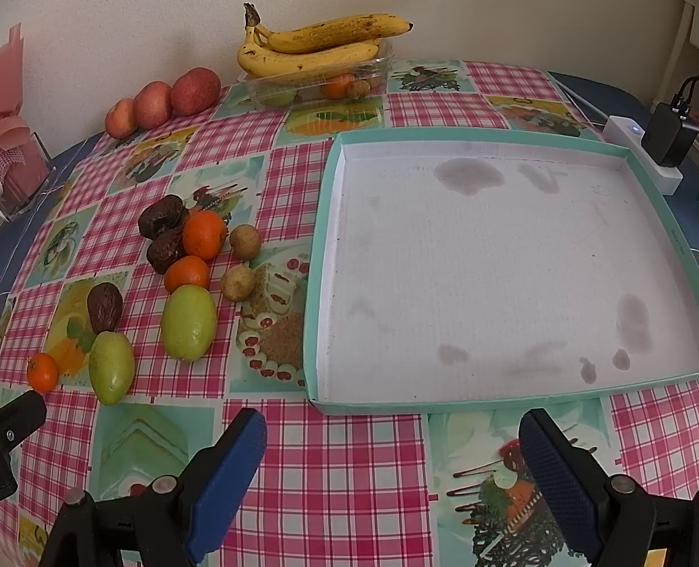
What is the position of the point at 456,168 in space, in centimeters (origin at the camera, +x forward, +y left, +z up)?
(28.3, -9.0, 10.2)

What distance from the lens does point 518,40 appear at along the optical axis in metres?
0.402

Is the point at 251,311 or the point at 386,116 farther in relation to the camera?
the point at 386,116

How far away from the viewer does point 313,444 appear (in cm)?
18.0

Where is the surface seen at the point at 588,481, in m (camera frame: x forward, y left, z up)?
(0.057, -0.054, -0.045)

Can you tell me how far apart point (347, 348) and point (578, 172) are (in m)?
0.268

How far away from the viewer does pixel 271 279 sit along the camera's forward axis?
9.79 inches

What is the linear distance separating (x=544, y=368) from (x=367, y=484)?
0.405 ft

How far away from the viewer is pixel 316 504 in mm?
159

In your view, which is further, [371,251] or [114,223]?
[114,223]

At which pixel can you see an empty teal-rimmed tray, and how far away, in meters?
(683, 262), 0.185 meters

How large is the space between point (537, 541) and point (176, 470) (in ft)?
0.707

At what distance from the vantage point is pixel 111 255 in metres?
0.301

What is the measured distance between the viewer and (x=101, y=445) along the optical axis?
0.190m

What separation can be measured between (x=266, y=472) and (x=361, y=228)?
0.585 feet

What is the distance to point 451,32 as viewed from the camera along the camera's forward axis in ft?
1.353

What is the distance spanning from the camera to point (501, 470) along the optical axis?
0.155 meters

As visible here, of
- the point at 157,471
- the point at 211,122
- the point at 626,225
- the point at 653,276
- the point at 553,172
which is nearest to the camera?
the point at 157,471
